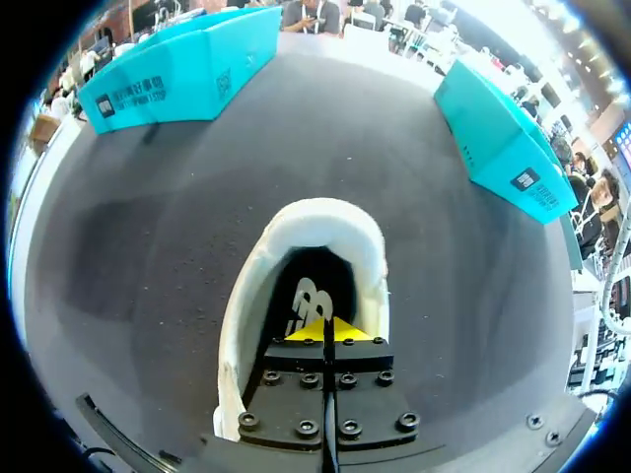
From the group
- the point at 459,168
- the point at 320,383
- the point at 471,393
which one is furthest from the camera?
the point at 459,168

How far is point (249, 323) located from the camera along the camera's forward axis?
8.7 cm

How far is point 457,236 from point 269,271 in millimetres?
241

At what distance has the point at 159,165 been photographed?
185 mm

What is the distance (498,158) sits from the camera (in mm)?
219

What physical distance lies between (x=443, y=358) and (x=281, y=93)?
1.407 ft

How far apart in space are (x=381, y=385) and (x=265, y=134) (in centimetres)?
27.0

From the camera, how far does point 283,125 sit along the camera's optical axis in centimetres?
23.8

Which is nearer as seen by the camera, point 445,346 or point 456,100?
point 445,346

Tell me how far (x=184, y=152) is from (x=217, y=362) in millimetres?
242

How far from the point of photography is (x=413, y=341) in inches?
6.96

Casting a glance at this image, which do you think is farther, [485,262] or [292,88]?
[292,88]

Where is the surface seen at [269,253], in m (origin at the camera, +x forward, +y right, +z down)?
(0.084, -0.025, 0.005)

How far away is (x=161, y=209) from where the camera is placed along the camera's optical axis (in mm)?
169

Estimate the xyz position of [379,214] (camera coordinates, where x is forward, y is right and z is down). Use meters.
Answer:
(0.217, 0.053, -0.030)

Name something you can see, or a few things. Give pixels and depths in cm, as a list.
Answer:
- shoe (297, 232): 8.2 cm

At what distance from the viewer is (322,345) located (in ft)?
0.264

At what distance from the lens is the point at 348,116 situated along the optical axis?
26.8 cm
